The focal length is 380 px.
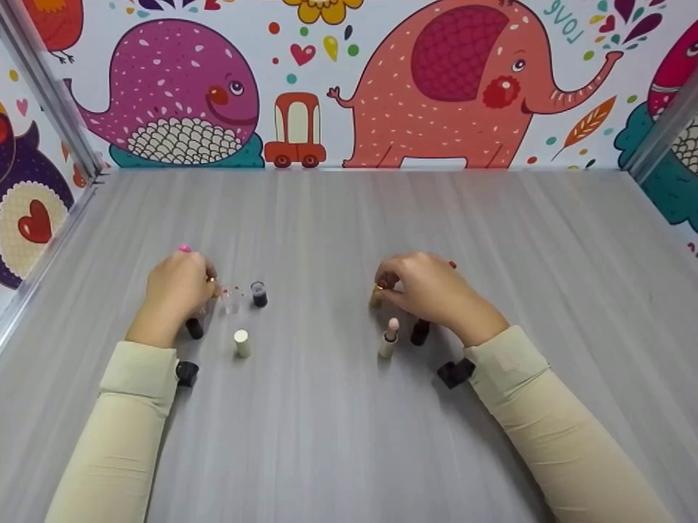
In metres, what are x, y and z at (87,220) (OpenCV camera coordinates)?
(-0.510, -0.079, 0.687)

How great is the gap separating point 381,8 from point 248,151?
0.38 m

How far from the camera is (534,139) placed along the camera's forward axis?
2.746 feet

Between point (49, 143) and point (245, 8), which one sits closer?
point (245, 8)

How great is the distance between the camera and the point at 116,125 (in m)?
0.76

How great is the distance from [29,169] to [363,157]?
66.5cm

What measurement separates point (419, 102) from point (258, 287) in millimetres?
486

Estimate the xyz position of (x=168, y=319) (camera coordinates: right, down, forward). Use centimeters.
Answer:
(-21.7, 7.0, 43.5)

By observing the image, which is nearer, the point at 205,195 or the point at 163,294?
the point at 163,294

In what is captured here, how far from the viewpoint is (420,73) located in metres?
0.71

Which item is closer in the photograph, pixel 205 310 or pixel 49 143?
pixel 205 310

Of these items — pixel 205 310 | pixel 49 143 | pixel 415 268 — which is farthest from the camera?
pixel 49 143

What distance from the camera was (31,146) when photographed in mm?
657

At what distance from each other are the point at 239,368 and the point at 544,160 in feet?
2.54

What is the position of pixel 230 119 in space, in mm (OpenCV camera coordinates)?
(-246, -294, 758)

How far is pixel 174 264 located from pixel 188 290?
0.145 ft

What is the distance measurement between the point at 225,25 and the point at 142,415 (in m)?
0.62

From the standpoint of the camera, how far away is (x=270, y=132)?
0.79m

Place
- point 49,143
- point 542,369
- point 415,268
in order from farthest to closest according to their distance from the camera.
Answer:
point 49,143 → point 415,268 → point 542,369

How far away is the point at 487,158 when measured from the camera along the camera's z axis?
0.86 meters

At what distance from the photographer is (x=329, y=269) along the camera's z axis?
0.65m

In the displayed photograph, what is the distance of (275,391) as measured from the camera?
0.51 m

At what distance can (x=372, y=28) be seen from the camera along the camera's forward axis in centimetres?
65.1
